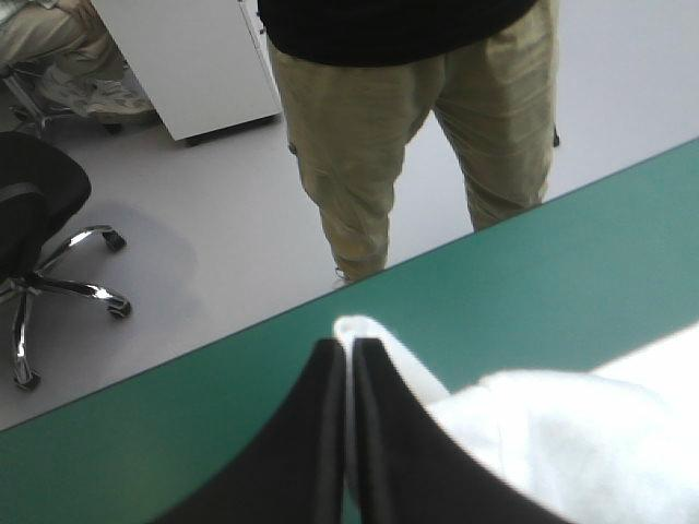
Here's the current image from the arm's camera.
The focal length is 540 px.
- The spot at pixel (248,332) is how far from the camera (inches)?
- 19.2 inches
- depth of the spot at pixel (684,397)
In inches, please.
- 15.0 inches
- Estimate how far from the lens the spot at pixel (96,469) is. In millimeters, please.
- 434 millimeters
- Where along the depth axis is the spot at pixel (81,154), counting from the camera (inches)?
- 83.9 inches
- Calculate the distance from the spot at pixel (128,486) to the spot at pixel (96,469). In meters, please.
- 0.034 meters
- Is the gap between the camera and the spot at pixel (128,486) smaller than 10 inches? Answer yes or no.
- no
